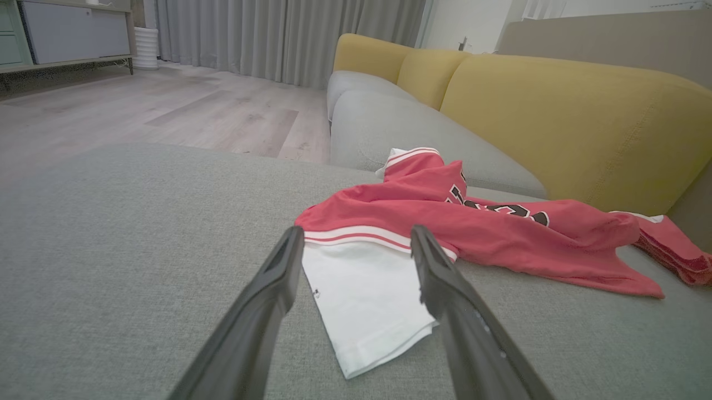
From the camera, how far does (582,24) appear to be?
1.01 metres

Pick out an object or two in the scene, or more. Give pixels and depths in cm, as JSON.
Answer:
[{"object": "sleeve", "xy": [361, 288], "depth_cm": 21.9}]

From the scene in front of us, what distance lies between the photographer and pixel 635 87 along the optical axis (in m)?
0.60

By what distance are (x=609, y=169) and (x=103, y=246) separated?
940 mm

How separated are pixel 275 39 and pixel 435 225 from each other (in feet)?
12.08

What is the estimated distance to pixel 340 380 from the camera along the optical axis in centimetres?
16.5

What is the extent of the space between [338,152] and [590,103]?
703 millimetres

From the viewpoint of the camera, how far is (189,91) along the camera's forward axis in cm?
213.6

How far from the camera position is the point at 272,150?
1437 mm

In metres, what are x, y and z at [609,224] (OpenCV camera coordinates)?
(0.300, 0.015, 0.311)

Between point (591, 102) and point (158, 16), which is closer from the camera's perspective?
point (591, 102)

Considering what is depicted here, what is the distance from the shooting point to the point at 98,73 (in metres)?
2.09

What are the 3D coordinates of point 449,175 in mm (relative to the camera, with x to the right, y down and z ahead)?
(97, -39, 282)

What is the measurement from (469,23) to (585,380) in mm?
2544

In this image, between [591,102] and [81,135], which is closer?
[591,102]

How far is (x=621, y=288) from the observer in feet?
0.94

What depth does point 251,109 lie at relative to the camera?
6.607 feet

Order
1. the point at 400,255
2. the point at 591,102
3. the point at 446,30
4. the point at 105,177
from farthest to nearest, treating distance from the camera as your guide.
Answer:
the point at 446,30
the point at 591,102
the point at 105,177
the point at 400,255
